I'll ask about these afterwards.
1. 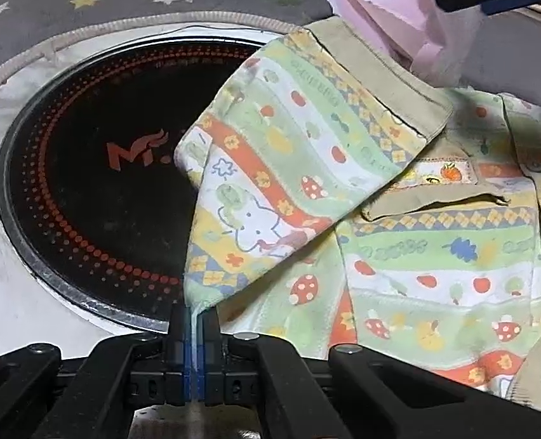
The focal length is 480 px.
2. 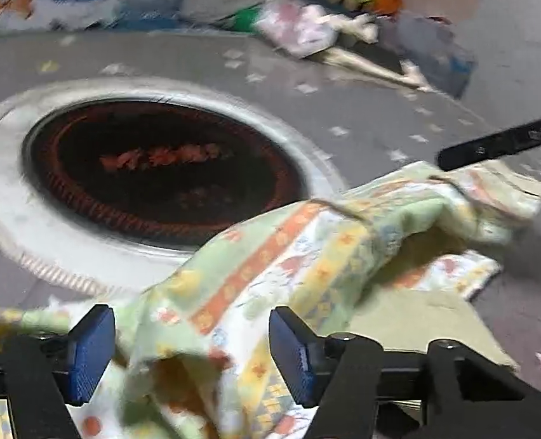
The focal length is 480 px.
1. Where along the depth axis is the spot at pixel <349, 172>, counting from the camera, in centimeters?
Close to 44 cm.
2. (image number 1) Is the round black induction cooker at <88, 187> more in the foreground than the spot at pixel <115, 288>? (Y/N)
N
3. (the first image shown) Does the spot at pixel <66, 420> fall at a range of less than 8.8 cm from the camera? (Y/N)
Y
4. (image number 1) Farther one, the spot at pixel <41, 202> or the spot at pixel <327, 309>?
The spot at pixel <41, 202> is deeper.
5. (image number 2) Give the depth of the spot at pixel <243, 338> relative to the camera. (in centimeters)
The depth is 21 cm.
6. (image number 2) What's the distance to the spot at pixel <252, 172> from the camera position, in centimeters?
It's roughly 40 cm from the lens.
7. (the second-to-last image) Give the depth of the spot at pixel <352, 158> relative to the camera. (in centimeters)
Approximately 23 cm.
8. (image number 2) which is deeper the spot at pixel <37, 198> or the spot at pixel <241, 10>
The spot at pixel <241, 10> sits farther back.
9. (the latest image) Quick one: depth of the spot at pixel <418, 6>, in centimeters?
Roughly 194 cm from the viewpoint.
